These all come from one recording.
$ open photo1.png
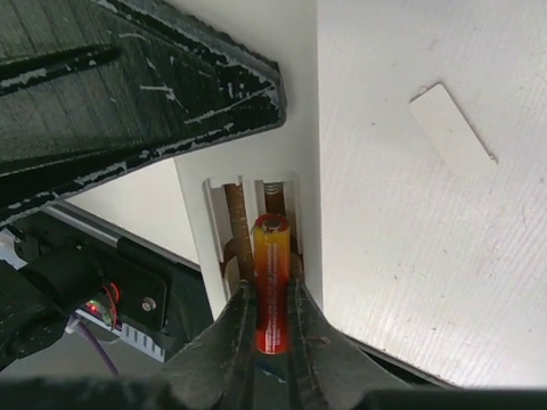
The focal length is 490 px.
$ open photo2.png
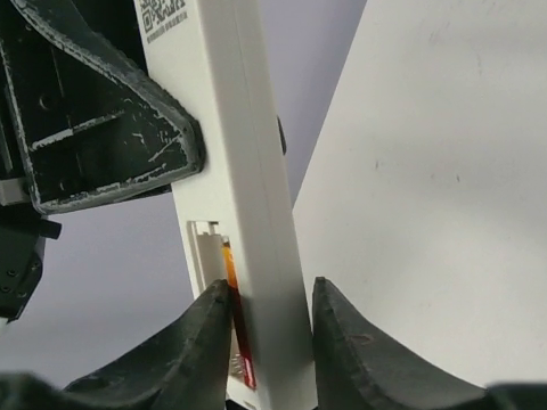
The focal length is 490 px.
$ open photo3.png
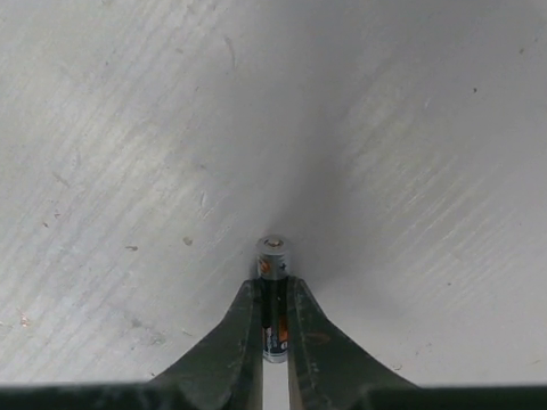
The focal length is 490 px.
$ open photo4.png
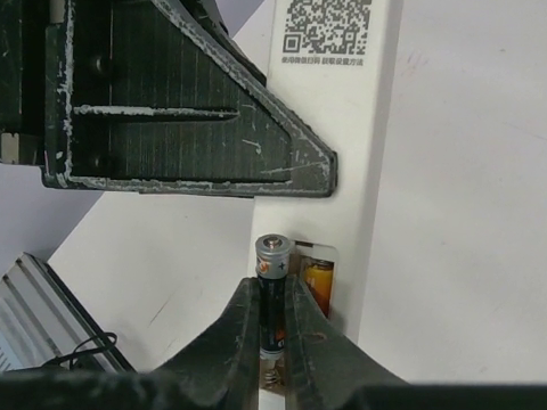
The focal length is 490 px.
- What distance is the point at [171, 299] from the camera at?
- I'd estimate 22.2 inches.
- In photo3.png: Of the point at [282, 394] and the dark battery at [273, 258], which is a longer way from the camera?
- I'd go with the point at [282, 394].
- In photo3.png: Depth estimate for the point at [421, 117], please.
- About 5.2 inches.
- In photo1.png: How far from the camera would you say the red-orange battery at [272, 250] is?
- I'd say 5.0 inches.
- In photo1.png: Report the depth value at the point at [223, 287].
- It's roughly 5.7 inches from the lens.
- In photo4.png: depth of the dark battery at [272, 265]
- I'd estimate 5.4 inches.
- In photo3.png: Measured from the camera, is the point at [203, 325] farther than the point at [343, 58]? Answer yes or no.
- Yes
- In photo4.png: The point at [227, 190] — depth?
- It's 5.8 inches away.
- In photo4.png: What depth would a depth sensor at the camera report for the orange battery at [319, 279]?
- The orange battery at [319, 279] sits about 5.7 inches away.
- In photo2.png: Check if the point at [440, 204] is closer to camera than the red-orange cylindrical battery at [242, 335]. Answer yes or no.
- No
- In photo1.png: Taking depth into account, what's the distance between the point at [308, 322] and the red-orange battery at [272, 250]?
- Straight line: 1.1 inches.
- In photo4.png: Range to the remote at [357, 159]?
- Looks like 5.5 inches.
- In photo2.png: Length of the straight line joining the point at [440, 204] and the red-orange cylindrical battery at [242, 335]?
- About 16.2 inches.
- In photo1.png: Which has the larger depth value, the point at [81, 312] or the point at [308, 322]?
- My answer is the point at [81, 312].
